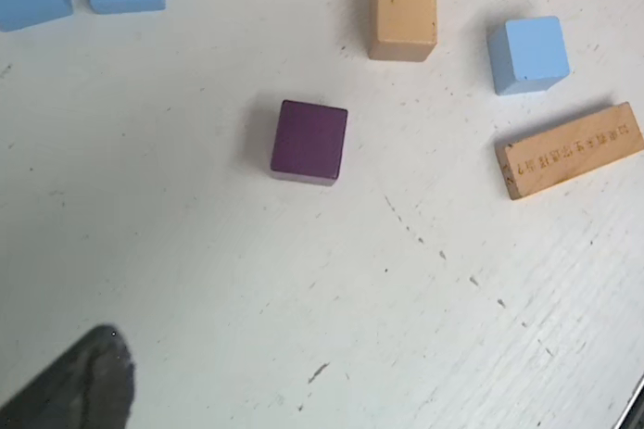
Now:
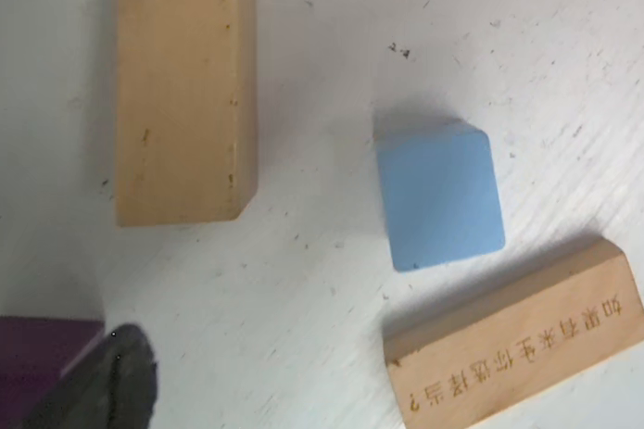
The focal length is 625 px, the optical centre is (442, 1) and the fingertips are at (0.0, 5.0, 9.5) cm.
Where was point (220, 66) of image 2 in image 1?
out of view
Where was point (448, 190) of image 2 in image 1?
[541, 43]
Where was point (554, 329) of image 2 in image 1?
[593, 138]
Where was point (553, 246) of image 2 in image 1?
[588, 106]
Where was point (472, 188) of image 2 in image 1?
[552, 44]
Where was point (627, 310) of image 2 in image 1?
[632, 132]
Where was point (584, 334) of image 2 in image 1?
[609, 142]
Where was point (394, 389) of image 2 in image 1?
[505, 172]
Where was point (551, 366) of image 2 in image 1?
[593, 158]
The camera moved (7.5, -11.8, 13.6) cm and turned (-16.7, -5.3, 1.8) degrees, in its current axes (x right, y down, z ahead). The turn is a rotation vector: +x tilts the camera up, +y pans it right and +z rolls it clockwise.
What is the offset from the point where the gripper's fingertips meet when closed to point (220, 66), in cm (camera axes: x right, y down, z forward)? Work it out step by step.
Match in image 1: out of view, so can't triangulate
Depth by eye ≈ 15.6 cm
Right of the camera = (x − centre x) × depth / focal length = (220 − 442) × 15.6 / 625 = -5.5 cm
Down from the camera = (y − centre y) × depth / focal length = (66 − 1) × 15.6 / 625 = 1.6 cm
From the fingertips = (right, down, depth) − fingertips = (-5.5, 1.6, 15.6) − (0.0, 5.0, 9.5) = (-5.5, -3.4, 6.1) cm
If I closed now, would that point be between the fingertips? no
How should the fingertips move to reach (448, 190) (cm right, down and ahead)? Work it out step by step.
Match in image 1: (541, 43)
Lens distortion: small
Corrected for the turn = (541, 43) rotated by (16.7, 5.3, -1.8) degrees = (603, -147)
Disparity in y = -147 − 190 = -337 px
Pixels from centre = -147 − 1 = -148 px
Depth = (focal length × move down − pixels from centre × move ahead) / disparity = (625 × (-11.8) − (-148) × 13.6) / (-337) = (-7375 − (-2012.8)) / (-337) = -5362.2 / (-337) = 15.9 cm
Right of the camera ≈ 0.2 cm
Down from the camera ≈ 4.5 cm
From the fingertips = (right, down, depth) − fingertips = (0.2, 4.5, 15.9) − (0.0, 5.0, 9.5) = (0.2, -0.5, 6.4) cm
If I closed now, would that point be between the fingertips? no
